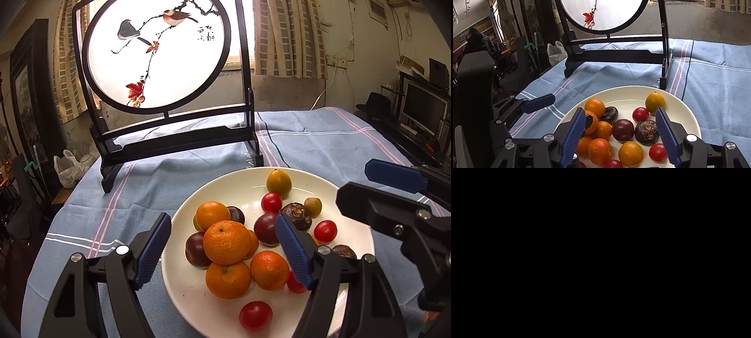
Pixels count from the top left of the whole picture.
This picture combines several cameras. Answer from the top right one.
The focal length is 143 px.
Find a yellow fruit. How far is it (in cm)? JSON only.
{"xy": [631, 153], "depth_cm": 17.8}
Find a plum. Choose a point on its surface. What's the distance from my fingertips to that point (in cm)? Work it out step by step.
Where the fingertips would meet: pixel (622, 113), depth ≈ 12.9 cm
Plum: pixel (623, 130), depth ≈ 21.8 cm
Forward = object depth − fingertip depth = 21.8 − 12.9 = 8.9 cm
Right of the fingertips ≈ 0.2 cm
Down from the fingertips ≈ 5.4 cm
Distance = √(forward² + right² + down²) = √(8.9² + 0.2² + 5.4²) = 10.4 cm
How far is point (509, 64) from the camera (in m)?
2.965
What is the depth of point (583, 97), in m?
0.371
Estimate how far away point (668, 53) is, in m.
0.357
